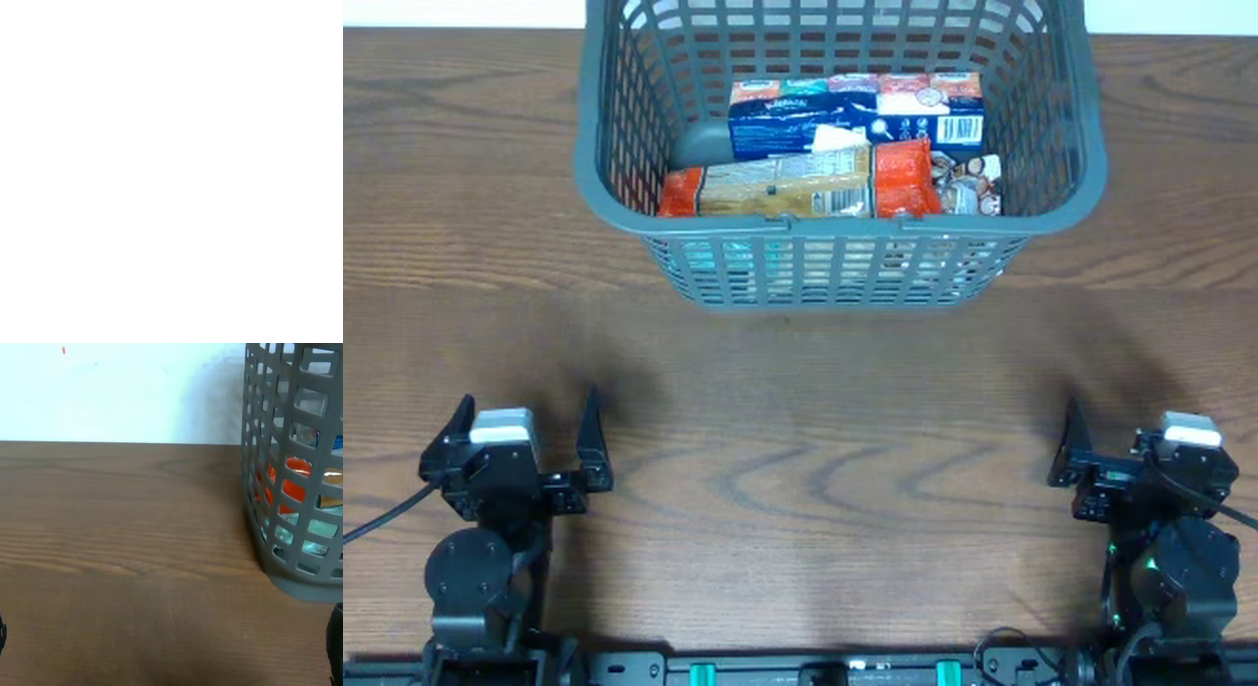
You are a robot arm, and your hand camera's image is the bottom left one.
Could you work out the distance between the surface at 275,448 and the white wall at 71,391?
Around 45.3 cm.
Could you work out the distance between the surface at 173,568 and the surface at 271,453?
Around 15.7 cm.
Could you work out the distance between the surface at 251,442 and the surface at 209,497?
Around 13.5 cm.
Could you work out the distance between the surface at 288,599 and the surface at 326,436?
Around 17.4 cm.
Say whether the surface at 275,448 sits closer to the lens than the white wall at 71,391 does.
Yes
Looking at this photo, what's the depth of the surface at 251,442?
Approximately 34.8 cm.
